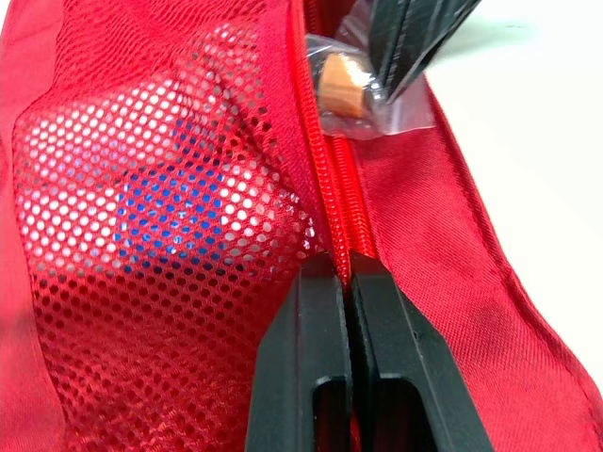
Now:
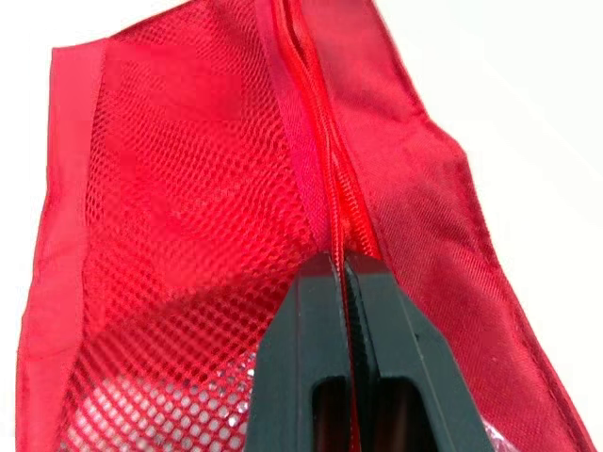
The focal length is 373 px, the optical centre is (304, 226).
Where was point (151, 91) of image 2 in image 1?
out of view
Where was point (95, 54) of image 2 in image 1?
out of view
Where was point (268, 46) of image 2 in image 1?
out of view
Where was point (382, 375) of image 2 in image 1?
on the gripper
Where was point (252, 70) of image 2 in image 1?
out of view
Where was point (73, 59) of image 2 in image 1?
out of view
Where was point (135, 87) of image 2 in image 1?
out of view
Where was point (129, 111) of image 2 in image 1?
out of view
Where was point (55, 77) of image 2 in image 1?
out of view
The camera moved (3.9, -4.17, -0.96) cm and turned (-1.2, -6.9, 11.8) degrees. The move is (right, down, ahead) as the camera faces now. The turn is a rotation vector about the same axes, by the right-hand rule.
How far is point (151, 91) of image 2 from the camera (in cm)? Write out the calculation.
Match in image 1: out of view, so can't triangulate
Estimated depth ≈ 15.6 cm
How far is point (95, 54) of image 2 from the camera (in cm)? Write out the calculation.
Match in image 1: out of view, so can't triangulate
Estimated depth ≈ 17.8 cm
